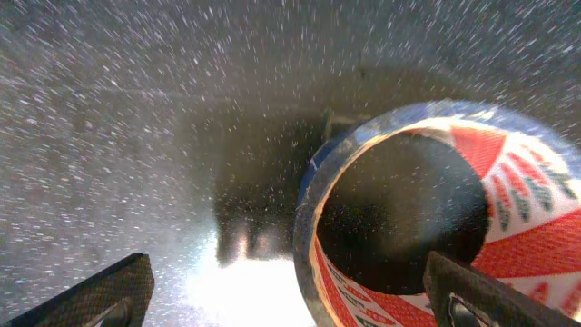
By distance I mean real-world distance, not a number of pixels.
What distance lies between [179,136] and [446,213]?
128 millimetres

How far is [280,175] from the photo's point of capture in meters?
0.138

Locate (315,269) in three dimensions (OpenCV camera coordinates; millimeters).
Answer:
(8, 31, 91)

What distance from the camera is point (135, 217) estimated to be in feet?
0.472

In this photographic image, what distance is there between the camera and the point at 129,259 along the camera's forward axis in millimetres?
87

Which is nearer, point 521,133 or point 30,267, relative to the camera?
point 521,133

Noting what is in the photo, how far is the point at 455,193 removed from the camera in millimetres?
132

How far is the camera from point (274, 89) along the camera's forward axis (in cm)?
13.6

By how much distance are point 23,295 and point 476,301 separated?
0.655ft

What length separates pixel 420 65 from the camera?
13.0 centimetres

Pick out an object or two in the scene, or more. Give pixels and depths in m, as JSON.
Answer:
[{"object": "dark speckled bench", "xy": [136, 108], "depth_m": 0.141}]

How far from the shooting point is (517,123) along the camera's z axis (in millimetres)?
84

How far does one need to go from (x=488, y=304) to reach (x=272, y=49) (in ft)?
0.396

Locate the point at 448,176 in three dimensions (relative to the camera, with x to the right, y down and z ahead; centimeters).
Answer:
(7.1, 0.5, 13.2)

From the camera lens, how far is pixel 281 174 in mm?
137

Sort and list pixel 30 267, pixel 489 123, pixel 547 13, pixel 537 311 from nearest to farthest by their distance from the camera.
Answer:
1. pixel 537 311
2. pixel 489 123
3. pixel 547 13
4. pixel 30 267

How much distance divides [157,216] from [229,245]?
0.123 feet
